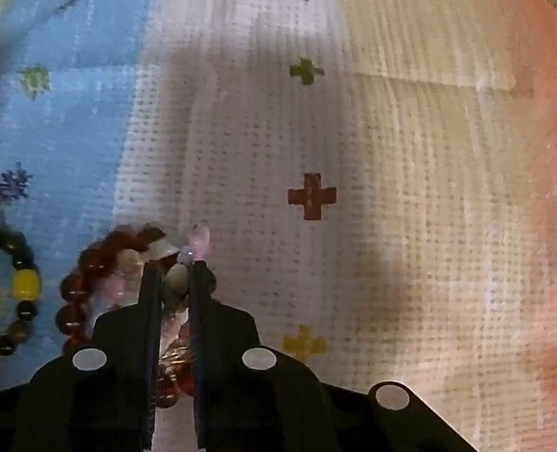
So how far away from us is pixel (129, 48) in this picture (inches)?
7.5 in
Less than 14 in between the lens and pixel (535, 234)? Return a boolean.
true
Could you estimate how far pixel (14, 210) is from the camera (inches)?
6.7 in
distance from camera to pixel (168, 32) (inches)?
7.6 in
